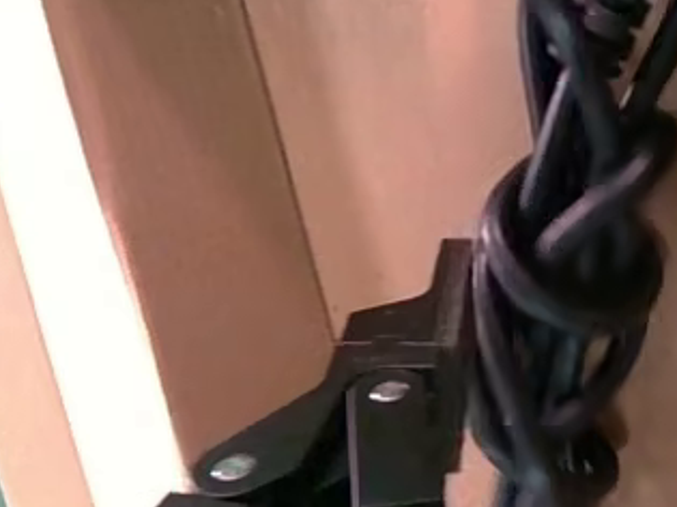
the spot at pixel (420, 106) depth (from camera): 22.6 cm
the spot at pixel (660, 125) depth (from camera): 17.1 cm
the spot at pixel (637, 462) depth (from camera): 20.5 cm
